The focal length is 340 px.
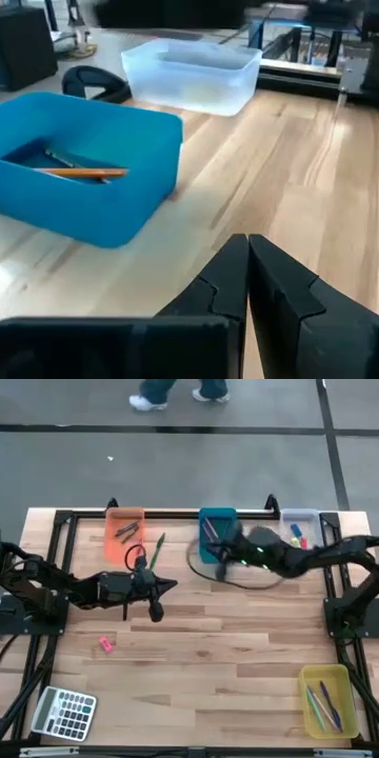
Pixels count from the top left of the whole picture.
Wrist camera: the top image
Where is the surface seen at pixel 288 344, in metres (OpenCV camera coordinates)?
(0.019, 0.030, 0.064)

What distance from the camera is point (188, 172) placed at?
36.7 cm

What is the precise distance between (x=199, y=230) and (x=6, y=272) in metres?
0.149

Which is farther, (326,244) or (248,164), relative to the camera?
(248,164)

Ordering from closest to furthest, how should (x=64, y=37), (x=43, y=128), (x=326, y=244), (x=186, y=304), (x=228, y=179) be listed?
1. (x=186, y=304)
2. (x=326, y=244)
3. (x=228, y=179)
4. (x=43, y=128)
5. (x=64, y=37)

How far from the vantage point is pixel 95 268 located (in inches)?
10.37

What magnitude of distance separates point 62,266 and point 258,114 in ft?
1.107

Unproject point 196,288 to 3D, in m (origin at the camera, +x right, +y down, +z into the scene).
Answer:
(0.002, 0.020, 0.069)

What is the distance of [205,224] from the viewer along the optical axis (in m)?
0.297

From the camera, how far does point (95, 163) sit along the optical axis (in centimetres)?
38.3

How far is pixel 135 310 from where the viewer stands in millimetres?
231

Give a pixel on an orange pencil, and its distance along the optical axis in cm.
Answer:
(82, 172), 34.4 cm

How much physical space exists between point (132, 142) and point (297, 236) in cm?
18.8

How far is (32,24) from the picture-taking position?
301.9cm

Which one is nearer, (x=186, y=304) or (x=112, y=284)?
(x=186, y=304)

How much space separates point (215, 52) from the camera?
1.818ft

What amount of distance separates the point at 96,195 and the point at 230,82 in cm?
28.2

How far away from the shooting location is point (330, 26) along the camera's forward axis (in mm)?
183
